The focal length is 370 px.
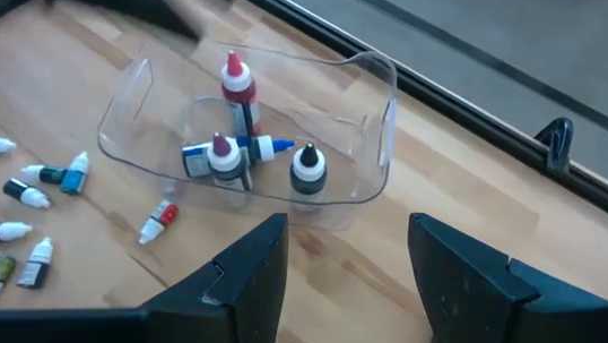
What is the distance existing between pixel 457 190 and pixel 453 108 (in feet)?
0.36

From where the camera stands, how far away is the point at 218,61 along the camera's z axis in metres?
0.50

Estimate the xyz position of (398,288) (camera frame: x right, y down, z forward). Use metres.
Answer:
(0.096, 0.118, 0.367)

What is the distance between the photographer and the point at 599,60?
5.382 ft

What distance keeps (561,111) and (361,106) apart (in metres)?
1.47

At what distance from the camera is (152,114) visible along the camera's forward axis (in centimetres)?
45.9

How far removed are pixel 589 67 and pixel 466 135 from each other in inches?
66.05

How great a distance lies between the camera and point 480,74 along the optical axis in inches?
62.69

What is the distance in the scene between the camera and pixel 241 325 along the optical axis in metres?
0.06

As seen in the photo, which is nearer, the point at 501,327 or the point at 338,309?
the point at 501,327

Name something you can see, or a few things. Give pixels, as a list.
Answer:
- clear tub (382,138)

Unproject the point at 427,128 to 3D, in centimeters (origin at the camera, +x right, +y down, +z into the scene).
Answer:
(15.6, -5.4, 45.5)

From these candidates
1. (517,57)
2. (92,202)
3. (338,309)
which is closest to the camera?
(338,309)

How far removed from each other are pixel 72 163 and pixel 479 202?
0.45 m

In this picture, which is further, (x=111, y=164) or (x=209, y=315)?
(x=111, y=164)

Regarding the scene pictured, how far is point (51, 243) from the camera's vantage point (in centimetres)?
38.4

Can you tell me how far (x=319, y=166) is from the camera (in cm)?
35.1

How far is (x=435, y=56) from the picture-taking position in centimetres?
163.8
